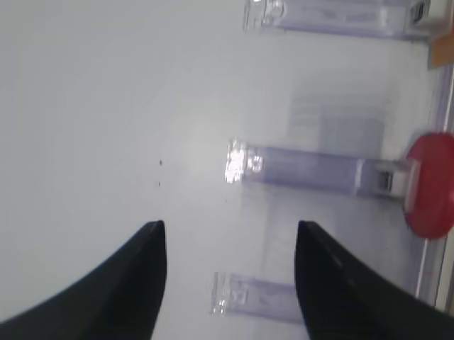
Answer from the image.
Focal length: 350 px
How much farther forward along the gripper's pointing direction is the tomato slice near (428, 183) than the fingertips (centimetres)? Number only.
11.7

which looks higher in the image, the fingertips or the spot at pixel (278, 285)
the fingertips

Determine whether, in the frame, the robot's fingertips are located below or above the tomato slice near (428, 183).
below

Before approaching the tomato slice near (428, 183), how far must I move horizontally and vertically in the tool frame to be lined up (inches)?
right by 5.6 / down by 1.5

